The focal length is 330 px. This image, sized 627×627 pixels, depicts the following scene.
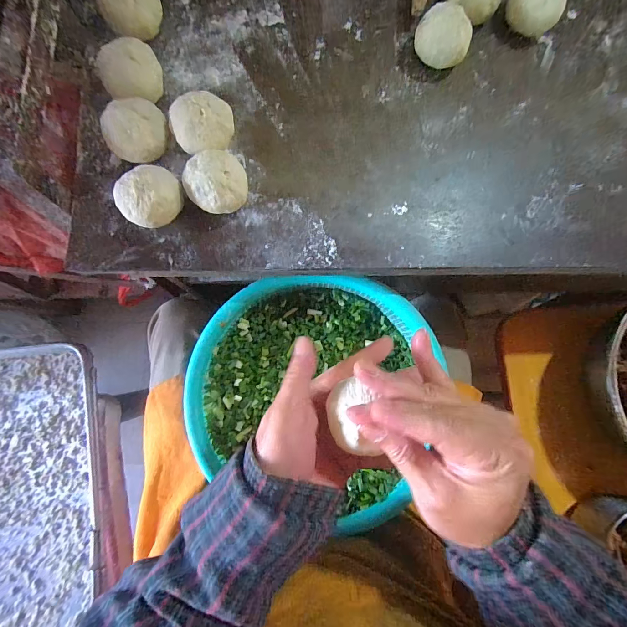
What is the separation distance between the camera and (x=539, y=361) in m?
0.50

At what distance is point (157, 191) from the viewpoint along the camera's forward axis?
0.953ft

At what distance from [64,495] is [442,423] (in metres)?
0.65

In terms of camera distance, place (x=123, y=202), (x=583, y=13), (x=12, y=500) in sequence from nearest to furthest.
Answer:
(x=123, y=202) → (x=583, y=13) → (x=12, y=500)

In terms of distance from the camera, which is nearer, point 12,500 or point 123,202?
point 123,202

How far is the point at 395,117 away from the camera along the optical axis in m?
0.36

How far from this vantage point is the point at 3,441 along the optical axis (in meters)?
0.56

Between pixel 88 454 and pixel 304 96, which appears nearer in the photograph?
pixel 304 96

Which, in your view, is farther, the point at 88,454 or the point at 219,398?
the point at 88,454

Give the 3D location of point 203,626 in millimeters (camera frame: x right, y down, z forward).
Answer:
(-70, 199, 210)

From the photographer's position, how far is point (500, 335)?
0.52 m

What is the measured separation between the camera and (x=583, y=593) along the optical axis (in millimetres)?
198

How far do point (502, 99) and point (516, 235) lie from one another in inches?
6.38

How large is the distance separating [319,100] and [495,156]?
0.656ft

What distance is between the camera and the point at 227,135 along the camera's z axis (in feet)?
1.03

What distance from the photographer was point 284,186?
0.34 meters

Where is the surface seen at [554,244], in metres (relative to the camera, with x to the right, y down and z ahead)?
(0.248, -0.071, 0.339)

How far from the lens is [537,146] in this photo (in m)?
0.36

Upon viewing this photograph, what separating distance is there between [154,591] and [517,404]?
504mm

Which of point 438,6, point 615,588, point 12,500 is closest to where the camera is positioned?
point 615,588

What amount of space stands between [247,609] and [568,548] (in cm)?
20.0

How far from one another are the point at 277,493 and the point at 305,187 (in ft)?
0.90

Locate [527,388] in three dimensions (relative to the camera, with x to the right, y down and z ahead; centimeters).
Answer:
(32.3, 11.4, 49.9)
